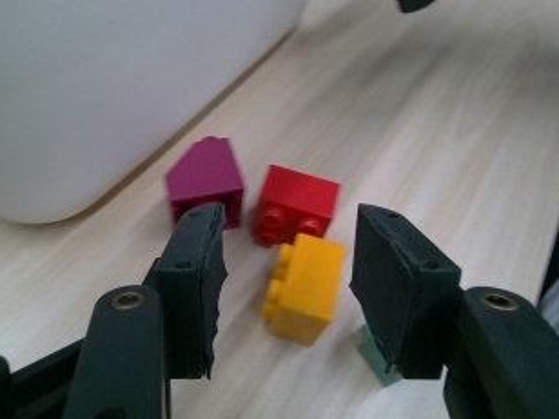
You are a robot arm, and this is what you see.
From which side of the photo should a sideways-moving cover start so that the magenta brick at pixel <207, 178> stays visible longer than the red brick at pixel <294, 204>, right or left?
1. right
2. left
1

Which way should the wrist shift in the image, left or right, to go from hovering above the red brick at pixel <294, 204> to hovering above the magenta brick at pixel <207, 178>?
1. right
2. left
2

